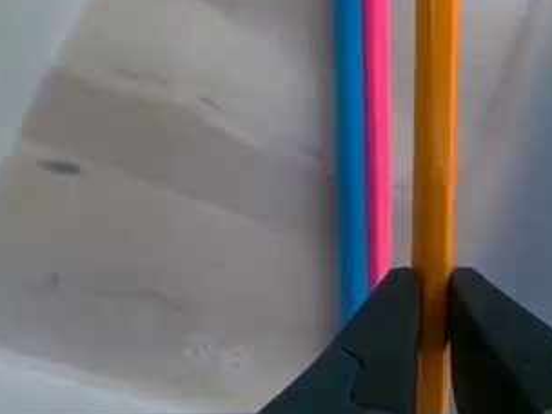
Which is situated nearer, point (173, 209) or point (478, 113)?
point (173, 209)

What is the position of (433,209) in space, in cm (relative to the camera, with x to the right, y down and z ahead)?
(2.6, 0.0, 9.6)

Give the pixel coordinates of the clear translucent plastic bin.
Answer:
(62, 177)

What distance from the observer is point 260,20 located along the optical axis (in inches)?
6.10

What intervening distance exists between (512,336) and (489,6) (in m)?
0.130

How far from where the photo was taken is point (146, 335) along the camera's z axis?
0.496 feet

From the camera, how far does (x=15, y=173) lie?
140 millimetres

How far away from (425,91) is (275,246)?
77mm

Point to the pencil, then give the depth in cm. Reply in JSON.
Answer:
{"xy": [438, 82], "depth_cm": 9.3}

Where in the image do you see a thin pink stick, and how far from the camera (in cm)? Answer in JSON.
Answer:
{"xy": [374, 66], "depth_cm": 15.7}

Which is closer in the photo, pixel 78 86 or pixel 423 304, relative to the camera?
pixel 423 304

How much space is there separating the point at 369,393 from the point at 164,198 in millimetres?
98

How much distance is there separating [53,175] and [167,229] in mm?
28

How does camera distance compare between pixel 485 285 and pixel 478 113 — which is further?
pixel 478 113

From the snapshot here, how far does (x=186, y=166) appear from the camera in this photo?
0.498 ft

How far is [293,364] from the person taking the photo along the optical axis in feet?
0.539

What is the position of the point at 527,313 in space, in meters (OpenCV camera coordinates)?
(0.036, 0.015, 0.080)

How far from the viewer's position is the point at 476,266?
0.564ft

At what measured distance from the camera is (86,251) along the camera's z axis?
0.146 metres

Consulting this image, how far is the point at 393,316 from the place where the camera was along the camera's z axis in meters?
0.082
